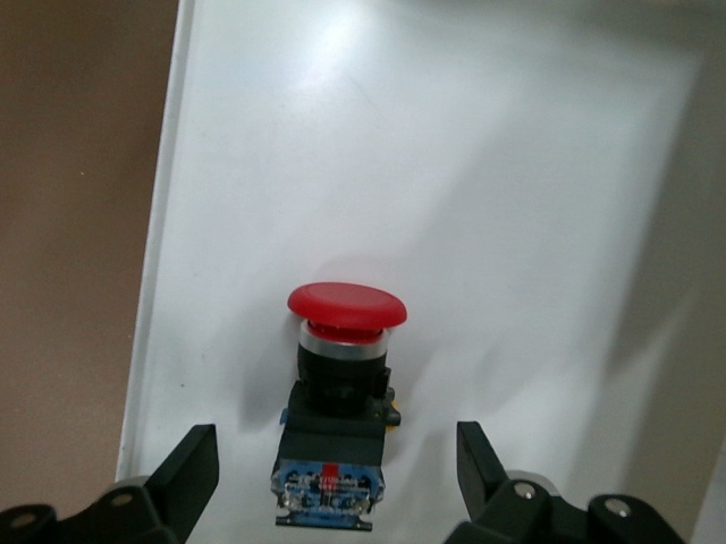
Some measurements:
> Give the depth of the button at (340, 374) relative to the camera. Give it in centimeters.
~13.8 centimeters
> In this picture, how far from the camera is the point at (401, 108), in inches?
~6.1 inches
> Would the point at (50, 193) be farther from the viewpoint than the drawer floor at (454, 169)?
Yes
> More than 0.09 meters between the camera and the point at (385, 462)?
Yes
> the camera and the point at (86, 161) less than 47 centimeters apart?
Yes
